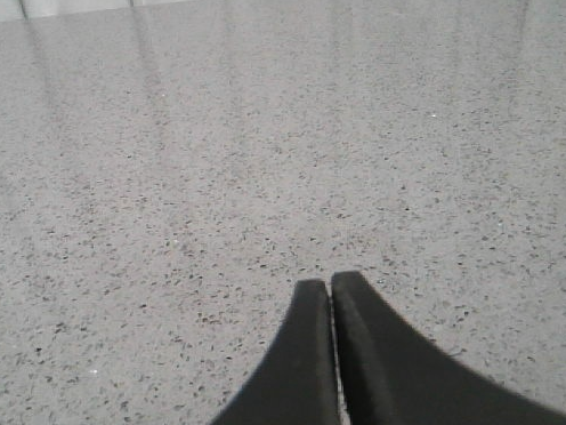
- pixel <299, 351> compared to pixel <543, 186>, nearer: Pixel <299, 351>
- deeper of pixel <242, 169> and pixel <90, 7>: Pixel <90, 7>
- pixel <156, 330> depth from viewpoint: 22.2 cm
